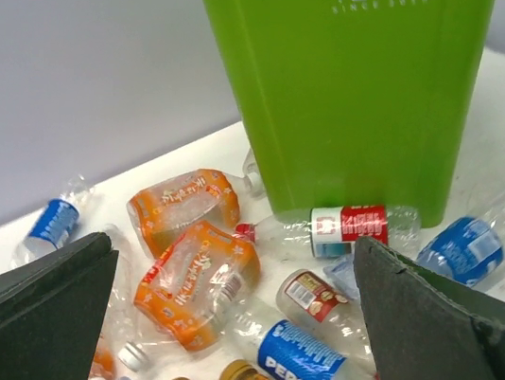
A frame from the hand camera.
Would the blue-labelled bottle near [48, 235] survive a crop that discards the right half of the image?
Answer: yes
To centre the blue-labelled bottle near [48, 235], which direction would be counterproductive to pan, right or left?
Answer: right
